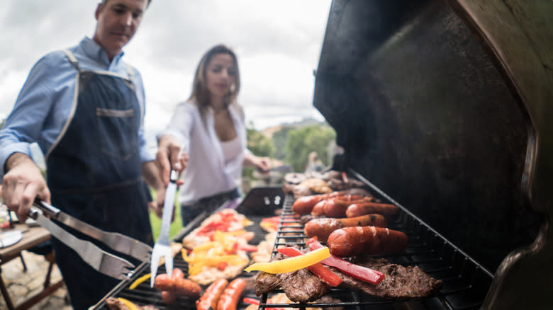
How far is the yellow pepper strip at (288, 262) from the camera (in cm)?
52.4
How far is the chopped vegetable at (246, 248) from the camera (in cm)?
85.7
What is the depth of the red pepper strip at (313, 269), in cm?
52.9
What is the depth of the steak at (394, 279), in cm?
51.0
